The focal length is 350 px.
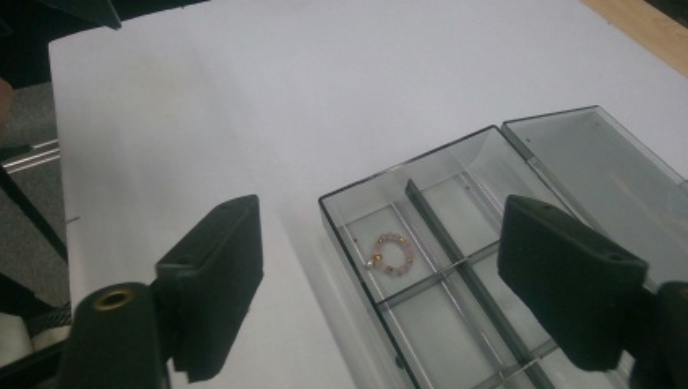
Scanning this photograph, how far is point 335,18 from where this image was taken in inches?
13.76

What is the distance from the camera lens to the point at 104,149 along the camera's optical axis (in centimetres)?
26.6

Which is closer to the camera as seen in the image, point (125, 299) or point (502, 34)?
point (125, 299)

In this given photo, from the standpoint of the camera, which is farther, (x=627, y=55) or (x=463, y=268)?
(x=627, y=55)

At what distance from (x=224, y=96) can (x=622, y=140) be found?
0.319m

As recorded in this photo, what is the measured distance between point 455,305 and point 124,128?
27.5 cm

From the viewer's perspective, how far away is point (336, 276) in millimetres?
219

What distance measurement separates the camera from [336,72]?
311mm

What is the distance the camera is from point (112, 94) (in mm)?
295

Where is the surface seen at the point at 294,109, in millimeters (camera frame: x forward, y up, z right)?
(288, 71, -39)

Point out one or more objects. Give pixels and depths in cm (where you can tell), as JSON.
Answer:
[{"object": "small pink bead ring", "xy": [390, 250]}, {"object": "box", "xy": [455, 268], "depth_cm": 20.7}]

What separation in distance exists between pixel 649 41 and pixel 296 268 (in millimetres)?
413

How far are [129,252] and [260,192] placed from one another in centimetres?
9.2

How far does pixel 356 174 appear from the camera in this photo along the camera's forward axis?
0.258 m

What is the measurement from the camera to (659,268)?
22.1cm

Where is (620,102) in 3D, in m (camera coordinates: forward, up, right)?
(0.294, 0.078, 0.234)

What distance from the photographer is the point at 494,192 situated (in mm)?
247

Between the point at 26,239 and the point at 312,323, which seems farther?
the point at 26,239
